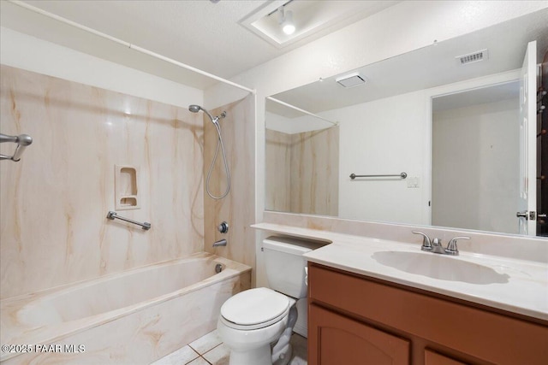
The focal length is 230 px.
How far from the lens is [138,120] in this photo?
2.15m

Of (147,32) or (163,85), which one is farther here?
(163,85)

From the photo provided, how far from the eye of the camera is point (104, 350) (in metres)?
1.37

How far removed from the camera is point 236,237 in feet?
7.38

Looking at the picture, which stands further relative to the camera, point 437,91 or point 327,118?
point 327,118

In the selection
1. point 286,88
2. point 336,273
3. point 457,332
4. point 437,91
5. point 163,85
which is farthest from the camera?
point 163,85

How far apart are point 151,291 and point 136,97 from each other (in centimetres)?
180

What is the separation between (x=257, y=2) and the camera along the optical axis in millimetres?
1341

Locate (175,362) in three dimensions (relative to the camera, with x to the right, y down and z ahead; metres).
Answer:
(-0.66, 1.20, 1.56)

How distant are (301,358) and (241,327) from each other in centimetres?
67

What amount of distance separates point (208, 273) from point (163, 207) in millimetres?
801

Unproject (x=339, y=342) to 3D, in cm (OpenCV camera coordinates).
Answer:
(29, 70, 102)

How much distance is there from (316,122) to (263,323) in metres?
1.40

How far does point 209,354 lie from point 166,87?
2.38m

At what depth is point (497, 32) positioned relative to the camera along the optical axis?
3.60 ft

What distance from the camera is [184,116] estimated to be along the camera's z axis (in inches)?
97.5

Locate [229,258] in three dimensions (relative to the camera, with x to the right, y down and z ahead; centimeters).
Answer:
(-45, 76, 234)

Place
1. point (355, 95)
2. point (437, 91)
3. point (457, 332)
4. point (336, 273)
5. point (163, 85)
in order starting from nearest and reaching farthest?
1. point (457, 332)
2. point (336, 273)
3. point (437, 91)
4. point (355, 95)
5. point (163, 85)

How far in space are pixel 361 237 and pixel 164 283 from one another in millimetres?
1857

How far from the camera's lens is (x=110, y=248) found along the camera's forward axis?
2.00m

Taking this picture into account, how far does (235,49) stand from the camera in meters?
1.82

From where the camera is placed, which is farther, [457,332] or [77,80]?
[77,80]

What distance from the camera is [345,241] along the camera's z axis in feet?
4.56
